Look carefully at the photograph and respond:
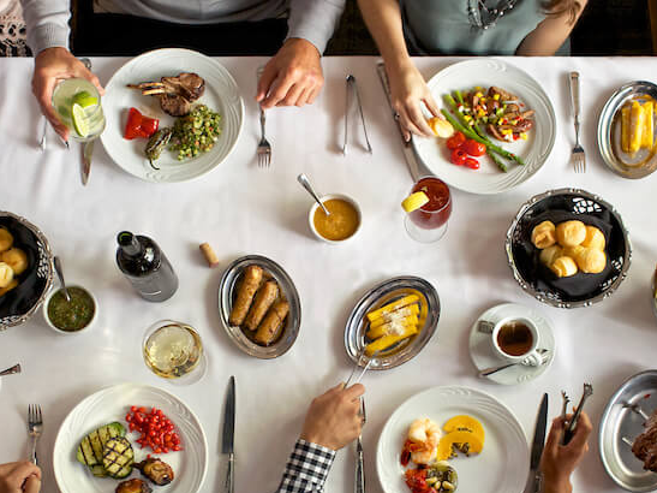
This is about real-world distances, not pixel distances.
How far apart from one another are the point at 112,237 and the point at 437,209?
2.75 feet

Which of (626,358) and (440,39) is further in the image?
(440,39)

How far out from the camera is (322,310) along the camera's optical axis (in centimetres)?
204

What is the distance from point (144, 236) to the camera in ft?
6.69

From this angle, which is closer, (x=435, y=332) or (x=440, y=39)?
(x=435, y=332)

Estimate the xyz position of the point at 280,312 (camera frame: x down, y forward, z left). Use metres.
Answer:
(0.16, 1.99, 0.12)

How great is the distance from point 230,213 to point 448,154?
23.3 inches

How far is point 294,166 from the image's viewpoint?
215 centimetres

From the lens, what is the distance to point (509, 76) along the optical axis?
2.21 m

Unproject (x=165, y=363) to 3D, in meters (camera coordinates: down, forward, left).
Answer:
(0.29, 1.97, 0.41)

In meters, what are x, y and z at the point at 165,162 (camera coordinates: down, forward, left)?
(-0.22, 2.13, 0.43)

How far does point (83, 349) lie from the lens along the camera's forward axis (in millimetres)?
1987

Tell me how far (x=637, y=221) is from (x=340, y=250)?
767 mm

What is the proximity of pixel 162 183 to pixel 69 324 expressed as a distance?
44 centimetres

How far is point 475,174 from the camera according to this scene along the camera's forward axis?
214 centimetres

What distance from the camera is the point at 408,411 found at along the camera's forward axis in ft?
6.37

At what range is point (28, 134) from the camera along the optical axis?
216 centimetres

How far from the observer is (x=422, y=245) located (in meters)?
2.09

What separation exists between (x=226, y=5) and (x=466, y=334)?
4.65 ft

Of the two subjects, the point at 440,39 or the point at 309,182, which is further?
the point at 440,39

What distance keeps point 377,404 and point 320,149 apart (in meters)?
0.69
